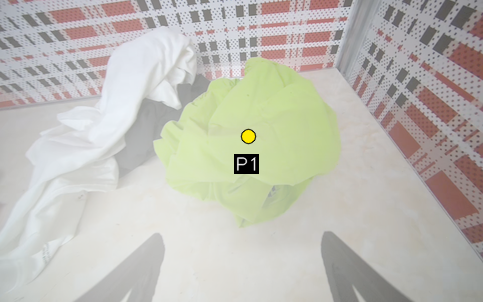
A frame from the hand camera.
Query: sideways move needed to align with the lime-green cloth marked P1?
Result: right by 0.8 cm
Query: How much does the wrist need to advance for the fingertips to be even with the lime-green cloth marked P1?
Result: 11.6 cm
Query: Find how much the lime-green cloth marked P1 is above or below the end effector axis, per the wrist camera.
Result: up by 1.2 cm
